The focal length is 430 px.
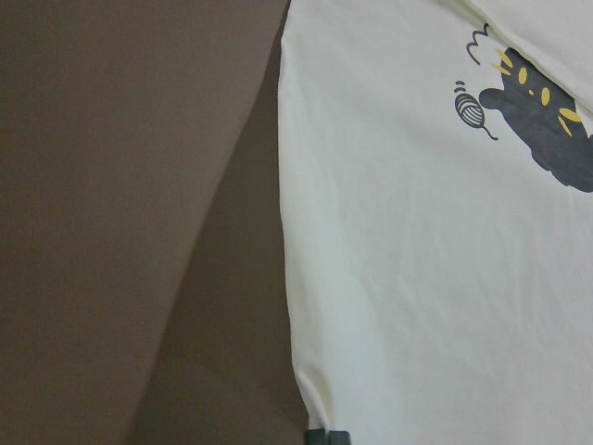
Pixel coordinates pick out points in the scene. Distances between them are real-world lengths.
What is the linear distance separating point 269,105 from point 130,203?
10.3 cm

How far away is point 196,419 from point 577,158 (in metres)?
0.378

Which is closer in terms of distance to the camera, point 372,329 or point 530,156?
point 372,329

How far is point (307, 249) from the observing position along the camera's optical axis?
211 mm

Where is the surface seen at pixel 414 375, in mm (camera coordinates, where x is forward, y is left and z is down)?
(272, -74, 95)

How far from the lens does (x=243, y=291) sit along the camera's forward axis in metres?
0.240

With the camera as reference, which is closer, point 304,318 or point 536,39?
point 304,318

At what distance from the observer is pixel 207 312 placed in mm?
230

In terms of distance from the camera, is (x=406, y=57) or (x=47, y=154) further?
(x=406, y=57)

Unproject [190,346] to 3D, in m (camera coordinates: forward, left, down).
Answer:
(0.223, 0.055, 0.063)

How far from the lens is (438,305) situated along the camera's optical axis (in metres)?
0.288

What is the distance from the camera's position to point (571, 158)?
1.245ft

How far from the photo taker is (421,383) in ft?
0.894

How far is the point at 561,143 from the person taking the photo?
37.8 centimetres

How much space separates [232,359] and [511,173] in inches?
10.25

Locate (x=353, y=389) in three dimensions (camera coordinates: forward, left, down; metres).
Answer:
(0.255, -0.033, 0.097)

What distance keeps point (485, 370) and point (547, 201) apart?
0.507 feet

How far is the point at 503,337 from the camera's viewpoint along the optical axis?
30.5 centimetres

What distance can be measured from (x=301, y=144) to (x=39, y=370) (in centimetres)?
18.4

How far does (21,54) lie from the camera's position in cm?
21.5

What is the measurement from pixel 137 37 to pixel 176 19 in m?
0.027

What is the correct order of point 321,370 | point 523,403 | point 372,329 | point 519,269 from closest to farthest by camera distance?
point 321,370, point 372,329, point 523,403, point 519,269

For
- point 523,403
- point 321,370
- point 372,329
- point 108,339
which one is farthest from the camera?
point 523,403
